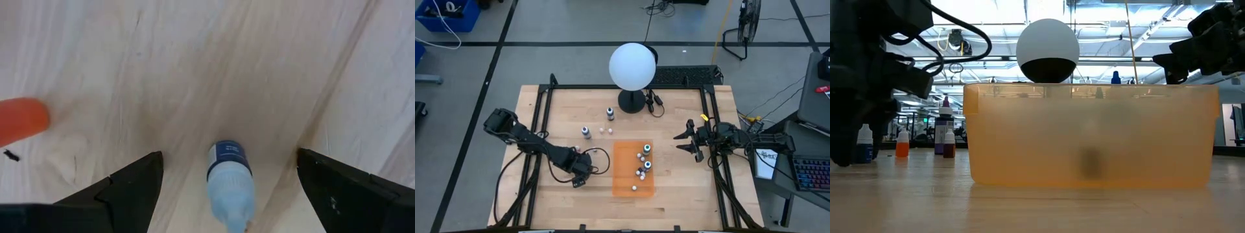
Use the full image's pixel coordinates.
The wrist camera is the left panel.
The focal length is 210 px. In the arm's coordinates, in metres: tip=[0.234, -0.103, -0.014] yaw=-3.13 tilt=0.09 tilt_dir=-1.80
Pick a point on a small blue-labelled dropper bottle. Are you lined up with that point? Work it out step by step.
Small blue-labelled dropper bottle: pixel (228, 182)
Spot straight below the gripper: (229, 155)
Gap right in the picture: about -0.003 m
Gap up in the picture: about 0.003 m
Picture right, in the arm's axes = (cos(yaw), sin(yaw)) = (cos(-3.13), sin(-3.13)) = (-1.000, -0.012)
Picture up, in the arm's axes = (-sin(yaw), cos(yaw)) = (0.012, -1.000)
Move = gap right * picture right + gap up * picture up = -0.003 * (-1.000, -0.012) + 0.003 * (0.012, -1.000) = (0.003, -0.003) m
Goal = tip + move = (0.234, -0.103) + (0.003, -0.003) = (0.237, -0.106) m
Distance to move = sqrt(0.003^2 + (-0.003)^2) = 0.004 m
Lined up (within 0.02 m)? 0.004 < 0.02, so yes
